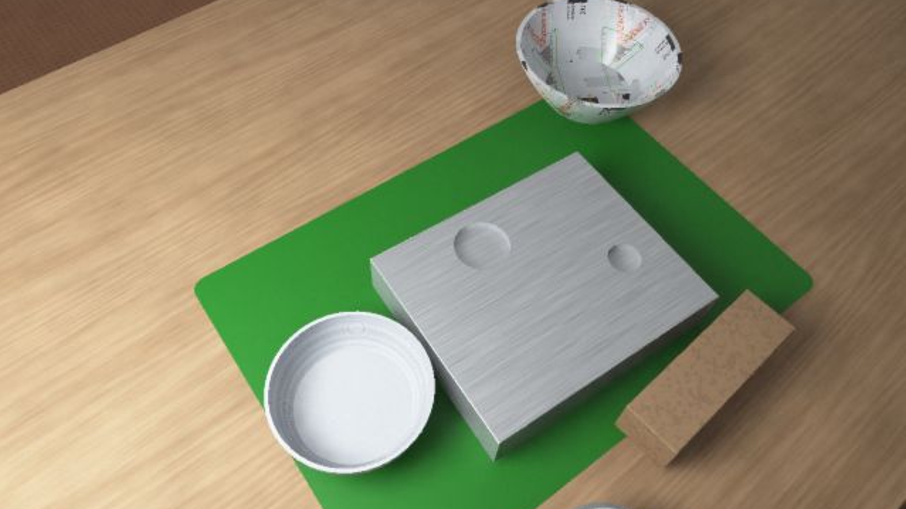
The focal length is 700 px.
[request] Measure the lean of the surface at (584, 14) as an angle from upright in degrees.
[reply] 29 degrees
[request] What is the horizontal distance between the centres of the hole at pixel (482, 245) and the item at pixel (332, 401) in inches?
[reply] 5 inches
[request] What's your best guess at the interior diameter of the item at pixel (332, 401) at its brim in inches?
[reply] 4 inches
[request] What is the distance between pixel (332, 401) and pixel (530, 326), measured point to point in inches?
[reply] 6 inches
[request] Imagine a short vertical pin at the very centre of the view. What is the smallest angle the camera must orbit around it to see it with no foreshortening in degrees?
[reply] 58 degrees
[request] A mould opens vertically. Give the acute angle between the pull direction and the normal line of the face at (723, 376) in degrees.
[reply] 0 degrees
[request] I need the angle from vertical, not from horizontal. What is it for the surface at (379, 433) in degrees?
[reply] 90 degrees
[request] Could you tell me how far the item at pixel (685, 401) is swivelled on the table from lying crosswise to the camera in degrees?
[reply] 42 degrees
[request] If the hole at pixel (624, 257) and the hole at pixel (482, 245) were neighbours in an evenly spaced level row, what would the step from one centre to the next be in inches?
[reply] 4 inches
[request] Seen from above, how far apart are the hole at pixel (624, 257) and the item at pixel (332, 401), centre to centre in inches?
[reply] 8 inches
